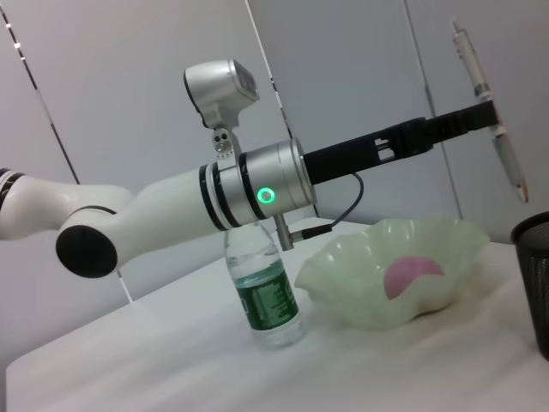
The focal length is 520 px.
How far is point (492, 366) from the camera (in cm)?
43.6
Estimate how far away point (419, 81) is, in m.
0.670
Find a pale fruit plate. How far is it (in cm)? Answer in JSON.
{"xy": [343, 275], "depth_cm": 65.5}
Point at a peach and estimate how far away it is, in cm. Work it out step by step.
Position in the image: (412, 275)
Edges: (384, 284), (433, 261)
Apparent size = √((433 − 384)² + (284 − 261)²) = 54 px
True size ≈ 5.7 cm
Depth = focal length × true size ÷ apparent size = 520 × 5.7 ÷ 54 = 54.9 cm
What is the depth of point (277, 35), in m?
0.922
